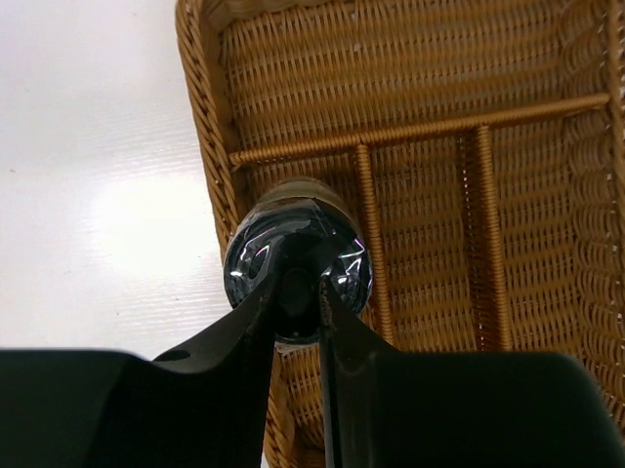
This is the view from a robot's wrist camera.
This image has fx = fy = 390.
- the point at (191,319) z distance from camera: 33.4 cm
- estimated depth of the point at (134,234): 32.3 cm
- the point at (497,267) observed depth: 26.9 cm
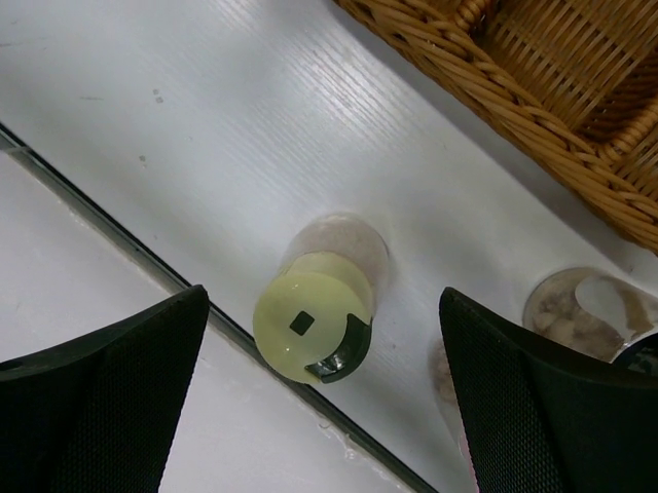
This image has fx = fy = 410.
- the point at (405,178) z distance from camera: 24.3 cm
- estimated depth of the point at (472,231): 24.5 cm
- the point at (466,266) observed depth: 24.9 cm
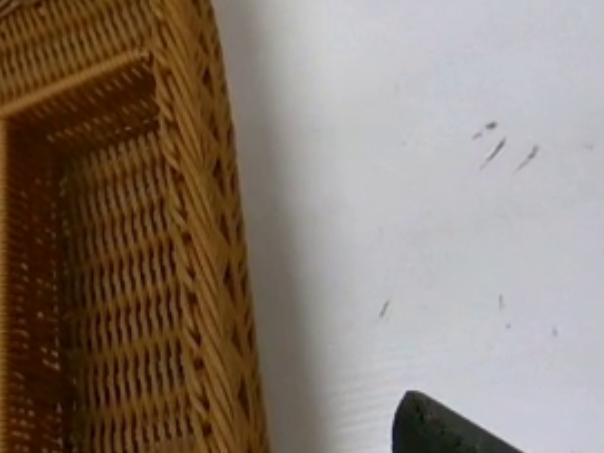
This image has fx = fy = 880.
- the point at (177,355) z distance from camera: 39.1 cm
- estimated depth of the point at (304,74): 43.5 cm
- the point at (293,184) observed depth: 41.5 cm
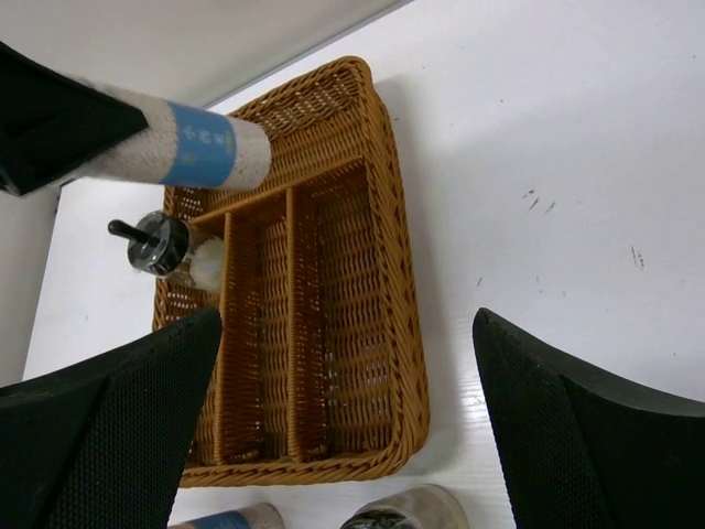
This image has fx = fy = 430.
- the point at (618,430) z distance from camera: 6.3 cm
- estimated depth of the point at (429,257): 40.2 cm
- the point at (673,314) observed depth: 29.7 cm
